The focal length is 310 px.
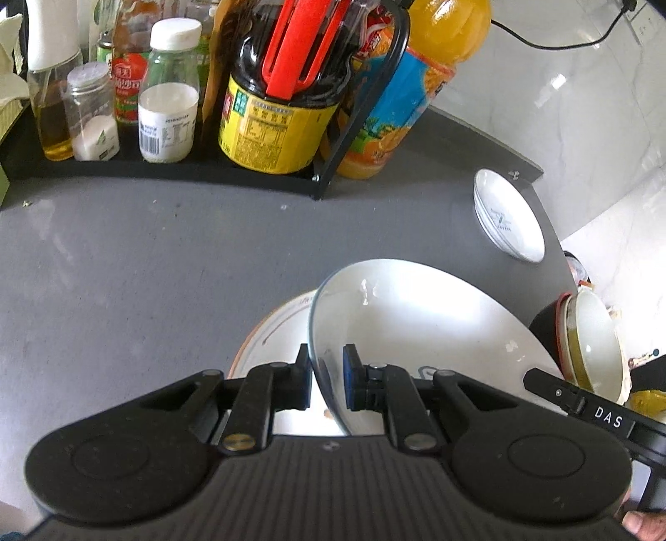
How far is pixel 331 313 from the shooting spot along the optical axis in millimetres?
168

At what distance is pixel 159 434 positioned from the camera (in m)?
0.055

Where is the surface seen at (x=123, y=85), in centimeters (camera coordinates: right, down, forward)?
(-18.7, -17.0, 19.7)

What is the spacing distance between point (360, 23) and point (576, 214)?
1034 mm

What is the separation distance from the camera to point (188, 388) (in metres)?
0.081

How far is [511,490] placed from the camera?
40 millimetres

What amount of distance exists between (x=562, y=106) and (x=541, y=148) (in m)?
0.128

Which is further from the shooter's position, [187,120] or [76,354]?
[187,120]

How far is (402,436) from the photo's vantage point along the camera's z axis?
0.061 metres

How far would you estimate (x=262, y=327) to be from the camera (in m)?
0.198

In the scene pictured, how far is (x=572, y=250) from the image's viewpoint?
3.086ft

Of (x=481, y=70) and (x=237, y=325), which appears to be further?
(x=481, y=70)

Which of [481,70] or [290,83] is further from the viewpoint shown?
[481,70]

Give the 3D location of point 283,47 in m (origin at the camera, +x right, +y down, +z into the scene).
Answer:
(-0.031, -0.153, 0.168)

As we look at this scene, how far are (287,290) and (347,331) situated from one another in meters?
0.096

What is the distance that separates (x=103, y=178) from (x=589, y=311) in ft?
1.841

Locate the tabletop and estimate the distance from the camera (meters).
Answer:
[146, 258], 0.217 meters

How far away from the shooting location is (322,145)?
0.283 metres
